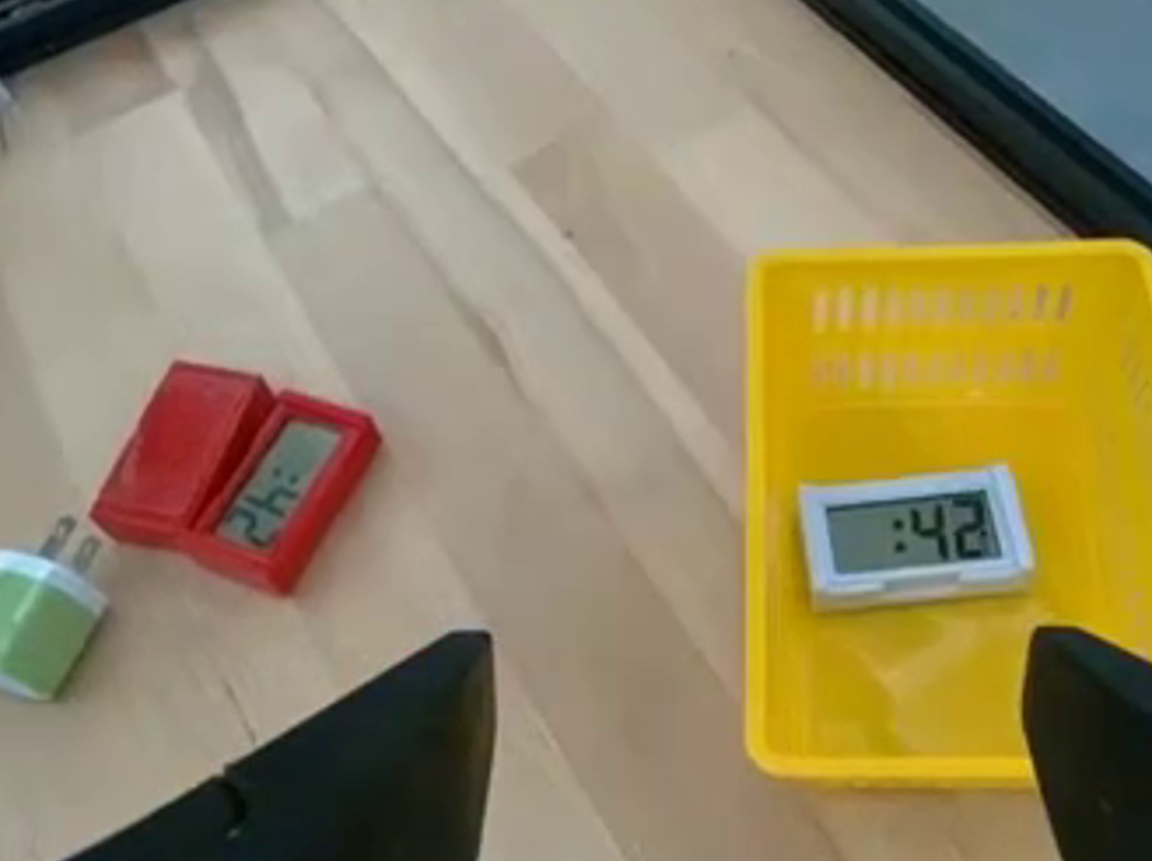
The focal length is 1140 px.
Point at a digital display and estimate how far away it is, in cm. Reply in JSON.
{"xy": [271, 495], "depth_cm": 35.4}
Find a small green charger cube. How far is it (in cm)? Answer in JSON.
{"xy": [22, 631], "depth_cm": 32.1}
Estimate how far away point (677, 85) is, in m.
0.453
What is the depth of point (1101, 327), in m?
0.329
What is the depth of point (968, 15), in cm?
174.2
